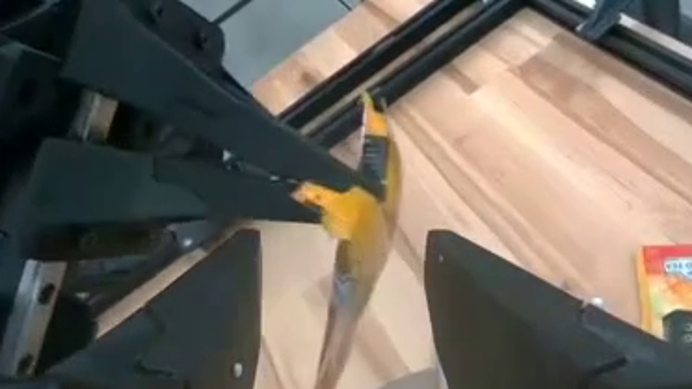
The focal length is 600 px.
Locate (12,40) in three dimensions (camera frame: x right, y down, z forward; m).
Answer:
(-0.083, -0.038, 0.140)

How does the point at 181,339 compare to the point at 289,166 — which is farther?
the point at 289,166

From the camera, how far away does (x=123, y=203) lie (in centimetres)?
14.0

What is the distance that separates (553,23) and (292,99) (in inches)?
11.16

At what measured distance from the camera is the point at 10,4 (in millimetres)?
142

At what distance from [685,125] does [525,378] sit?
46.2 cm

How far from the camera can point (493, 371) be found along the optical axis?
0.084 meters

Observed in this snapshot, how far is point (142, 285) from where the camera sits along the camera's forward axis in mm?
621

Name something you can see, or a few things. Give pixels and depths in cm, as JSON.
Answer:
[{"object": "packet", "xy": [352, 194], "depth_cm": 13.9}]

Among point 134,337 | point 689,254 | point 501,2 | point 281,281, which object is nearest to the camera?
point 134,337

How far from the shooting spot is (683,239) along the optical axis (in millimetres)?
424

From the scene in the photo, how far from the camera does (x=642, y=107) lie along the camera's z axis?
1.618ft

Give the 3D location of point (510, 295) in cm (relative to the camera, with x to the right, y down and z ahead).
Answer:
(2.1, 1.3, 8.2)

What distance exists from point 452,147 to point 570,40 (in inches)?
5.86

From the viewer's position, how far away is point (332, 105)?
639 millimetres

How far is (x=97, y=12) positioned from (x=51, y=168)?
0.038 metres

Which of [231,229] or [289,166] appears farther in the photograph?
[231,229]

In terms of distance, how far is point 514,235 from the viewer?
1.568 ft
